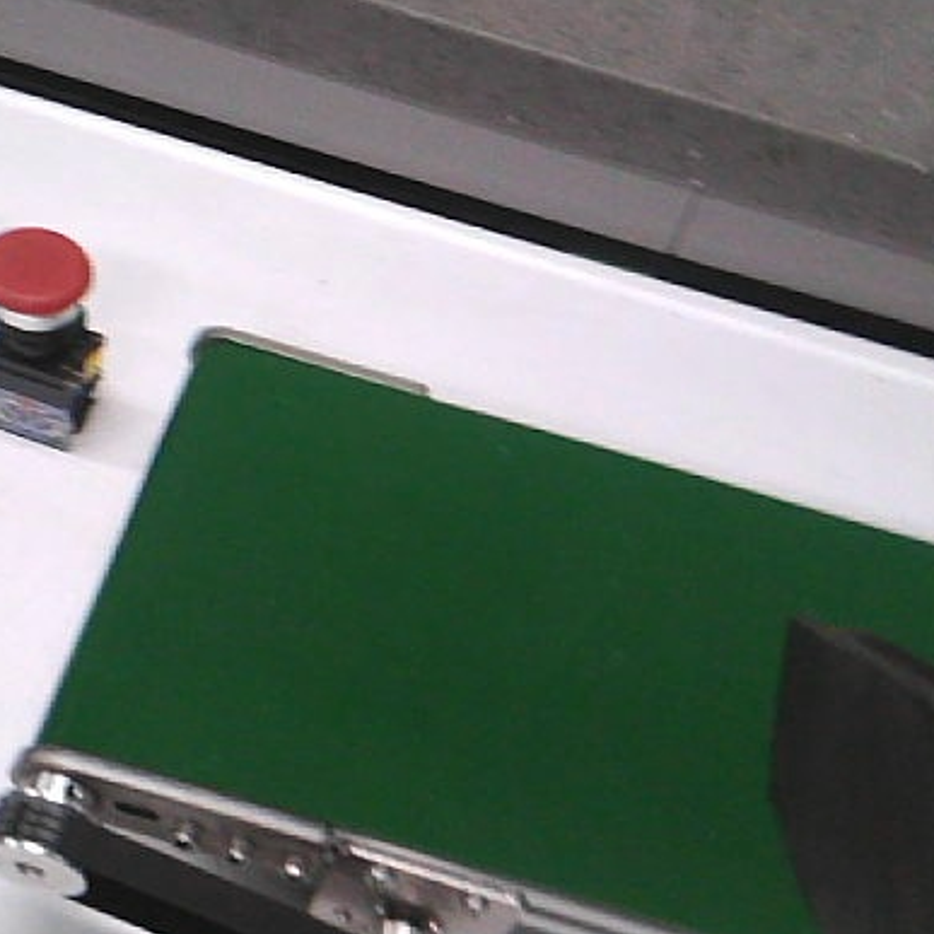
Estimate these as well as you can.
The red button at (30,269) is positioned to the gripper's left.
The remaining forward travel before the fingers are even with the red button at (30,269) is 11.6 inches.
